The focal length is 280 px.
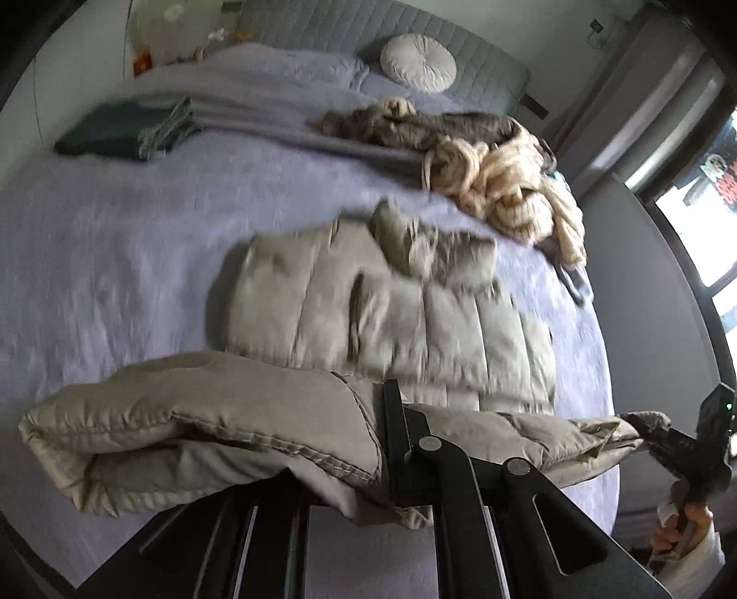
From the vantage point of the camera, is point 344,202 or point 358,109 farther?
point 358,109

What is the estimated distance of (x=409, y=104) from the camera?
60.4 cm

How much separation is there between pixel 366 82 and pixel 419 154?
77.8 cm

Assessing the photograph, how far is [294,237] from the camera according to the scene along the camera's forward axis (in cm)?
40.0

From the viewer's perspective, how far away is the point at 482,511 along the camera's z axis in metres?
0.051

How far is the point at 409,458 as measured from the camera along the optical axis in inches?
2.96

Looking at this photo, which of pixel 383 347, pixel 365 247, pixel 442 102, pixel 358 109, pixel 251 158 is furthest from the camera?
pixel 442 102

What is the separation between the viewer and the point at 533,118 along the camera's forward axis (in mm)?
1327

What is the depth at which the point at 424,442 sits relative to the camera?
79 mm

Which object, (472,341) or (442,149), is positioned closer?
(472,341)

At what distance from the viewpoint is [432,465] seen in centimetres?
7.1

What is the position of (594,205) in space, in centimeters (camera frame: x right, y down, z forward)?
(130.5, -62.4, 118.3)

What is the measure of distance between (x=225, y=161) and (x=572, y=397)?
0.884 metres

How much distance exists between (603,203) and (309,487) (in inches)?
71.80

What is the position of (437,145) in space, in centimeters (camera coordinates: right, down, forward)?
(15.6, -37.9, 55.7)

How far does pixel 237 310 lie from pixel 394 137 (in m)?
0.489

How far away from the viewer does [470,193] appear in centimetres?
63.9
